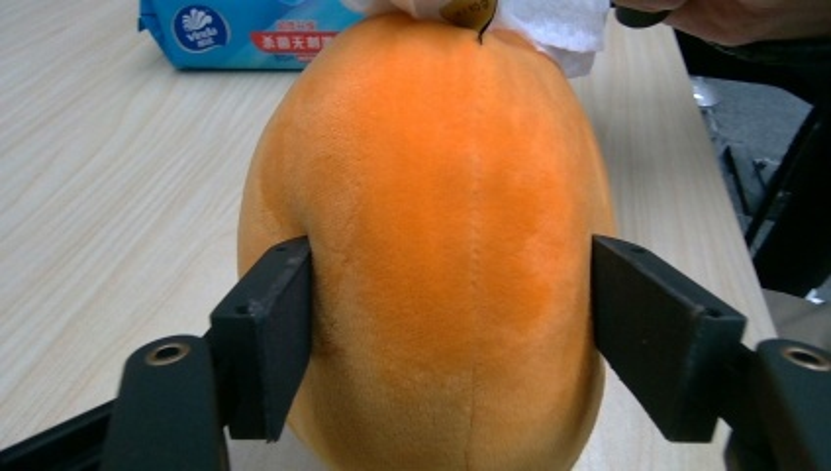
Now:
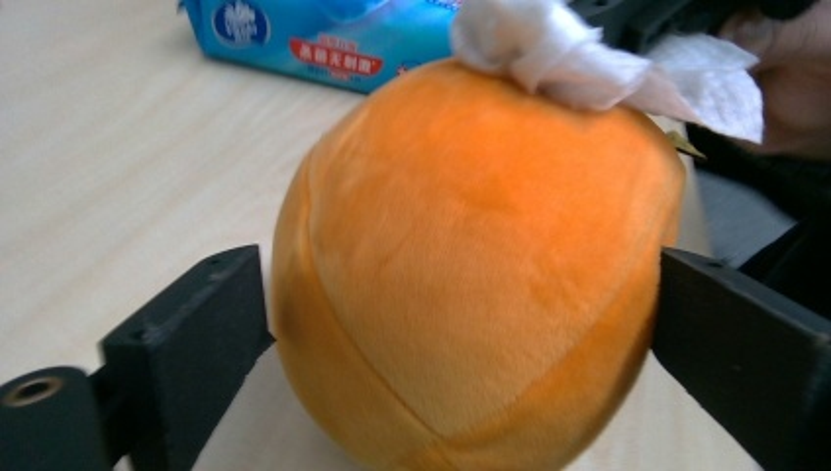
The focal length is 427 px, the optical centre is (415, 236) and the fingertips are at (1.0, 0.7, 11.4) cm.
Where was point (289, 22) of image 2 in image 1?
[244, 16]
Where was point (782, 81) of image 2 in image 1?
out of view
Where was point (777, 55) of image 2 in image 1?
out of view
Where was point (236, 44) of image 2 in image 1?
[200, 48]
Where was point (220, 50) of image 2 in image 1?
[187, 58]
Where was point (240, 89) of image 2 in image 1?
[215, 93]
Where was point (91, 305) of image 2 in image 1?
[113, 317]
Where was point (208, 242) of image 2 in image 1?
[207, 241]
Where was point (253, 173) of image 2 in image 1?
[240, 169]
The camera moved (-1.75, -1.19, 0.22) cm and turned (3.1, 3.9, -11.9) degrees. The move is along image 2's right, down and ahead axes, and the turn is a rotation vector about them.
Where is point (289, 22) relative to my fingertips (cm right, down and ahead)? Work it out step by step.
Same point in image 1: (244, 16)
Lens distortion: small
Corrected for the turn = (244, 16) rotated by (-3.1, -3.9, 11.9) degrees = (262, 6)
Parallax in x = 262 - 289 = -27 px
Pixels from centre = 262 - 415 = -153 px
Depth = (focal length * move right - pixels from centre * move ahead) / parallax = (427 * (-1.75) - (-153) * 0.22) / (-27) = (-747.25 - (-33.66)) / (-27) = -713.59 / (-27) = 26.4 cm
Right of the camera = (x - centre x) * depth / focal length = (289 - 415) * 26.4 / 427 = -7.8 cm
Down from the camera = (y - centre y) * depth / focal length = (22 - 236) * 26.4 / 427 = -13.2 cm
Offset = (right, down, depth) - fingertips = (-7.8, -13.2, 26.4) - (1.0, 0.7, 11.4) = (-8.8, -13.9, 15.0) cm
Between the fingers? no
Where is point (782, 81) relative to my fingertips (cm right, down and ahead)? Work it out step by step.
Same point in image 1: out of view, so can't triangulate
Estimated depth ≈ 16.7 cm
Right of the camera ≈ 14.5 cm
Down from the camera ≈ -6.1 cm
Offset = (right, down, depth) - fingertips = (14.5, -6.1, 16.7) - (1.0, 0.7, 11.4) = (13.5, -6.8, 5.3) cm
Between the fingers? no
